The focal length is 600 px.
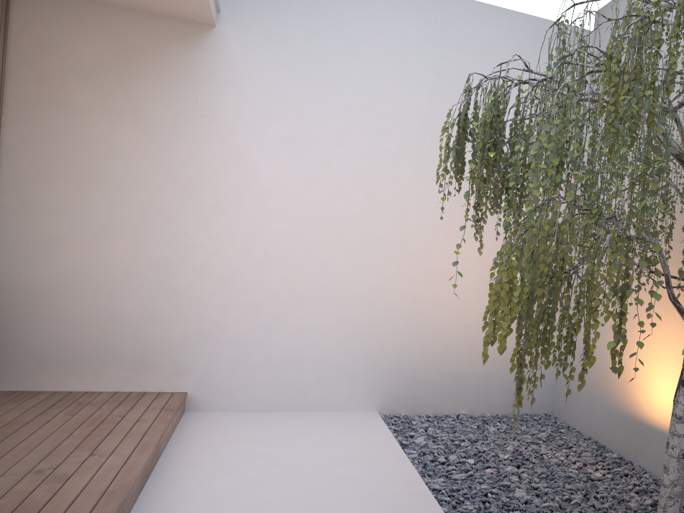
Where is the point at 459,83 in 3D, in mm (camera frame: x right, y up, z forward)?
(865, 1332, 4691)

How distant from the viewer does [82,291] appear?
4.45 meters

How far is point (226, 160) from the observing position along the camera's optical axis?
4.53 metres

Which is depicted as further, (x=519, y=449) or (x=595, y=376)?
(x=595, y=376)

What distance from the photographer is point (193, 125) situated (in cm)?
451

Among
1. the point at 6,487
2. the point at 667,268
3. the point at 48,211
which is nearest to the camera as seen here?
the point at 667,268

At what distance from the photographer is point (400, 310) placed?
15.3 ft

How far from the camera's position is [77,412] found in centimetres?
391

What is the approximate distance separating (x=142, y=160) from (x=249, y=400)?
175 centimetres

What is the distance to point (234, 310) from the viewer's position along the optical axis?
14.9 feet

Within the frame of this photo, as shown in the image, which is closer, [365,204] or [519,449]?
[519,449]

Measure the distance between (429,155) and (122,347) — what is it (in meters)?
2.45

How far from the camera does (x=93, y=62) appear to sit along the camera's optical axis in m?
4.45

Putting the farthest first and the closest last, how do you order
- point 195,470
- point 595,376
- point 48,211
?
point 48,211
point 595,376
point 195,470

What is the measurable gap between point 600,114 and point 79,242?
139 inches

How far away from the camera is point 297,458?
352 cm

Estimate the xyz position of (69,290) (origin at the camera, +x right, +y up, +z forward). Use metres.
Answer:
(-1.66, -0.23, 4.44)

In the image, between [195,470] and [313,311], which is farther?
[313,311]

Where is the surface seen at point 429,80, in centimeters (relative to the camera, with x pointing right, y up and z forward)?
(63, 133, 467)

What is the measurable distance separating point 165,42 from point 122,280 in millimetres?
1570

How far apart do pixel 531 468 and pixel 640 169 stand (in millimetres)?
2272

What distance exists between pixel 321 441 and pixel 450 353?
134cm

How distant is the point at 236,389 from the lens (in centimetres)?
454
